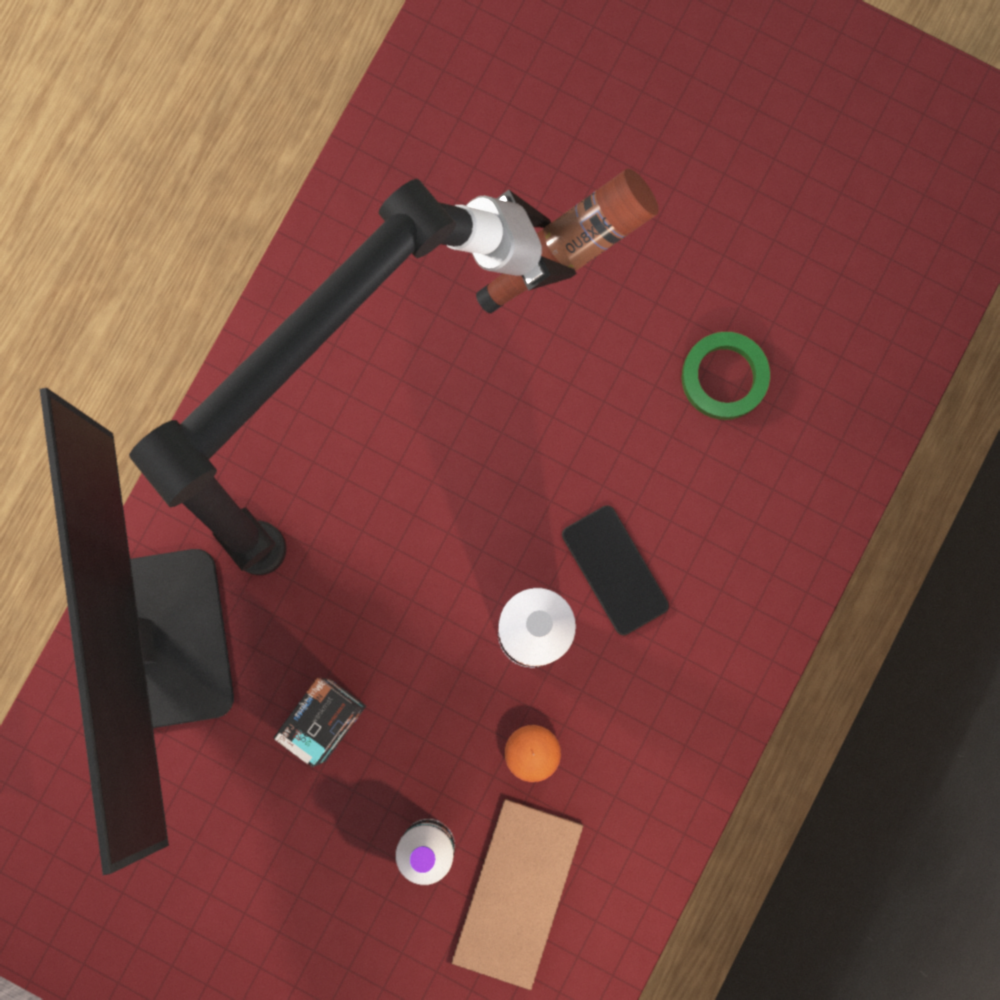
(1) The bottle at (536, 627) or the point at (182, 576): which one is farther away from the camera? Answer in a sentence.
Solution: When the bottle at (536, 627) and the point at (182, 576) are compared by camera distance, the farther is the point at (182, 576).
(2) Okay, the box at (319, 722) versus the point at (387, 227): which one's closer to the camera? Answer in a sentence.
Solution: In this photo, of the box at (319, 722) and the point at (387, 227), the one closer to the camera is the point at (387, 227).
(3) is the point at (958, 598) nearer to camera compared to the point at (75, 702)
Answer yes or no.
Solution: no
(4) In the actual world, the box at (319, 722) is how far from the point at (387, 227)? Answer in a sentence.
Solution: The actual distance between the box at (319, 722) and the point at (387, 227) is close to 66 cm.
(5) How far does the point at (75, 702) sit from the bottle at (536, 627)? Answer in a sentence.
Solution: From the bottle at (536, 627) to the point at (75, 702) it is 67 cm.
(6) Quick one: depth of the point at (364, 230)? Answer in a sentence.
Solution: The point at (364, 230) sits 222 cm from the camera.
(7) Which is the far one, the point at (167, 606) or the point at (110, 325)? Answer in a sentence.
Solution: Of the point at (167, 606) and the point at (110, 325), the camera is farther from the point at (110, 325).
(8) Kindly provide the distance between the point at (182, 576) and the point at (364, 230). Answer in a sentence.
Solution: The 3D distance between the point at (182, 576) and the point at (364, 230) comes to 52 cm.
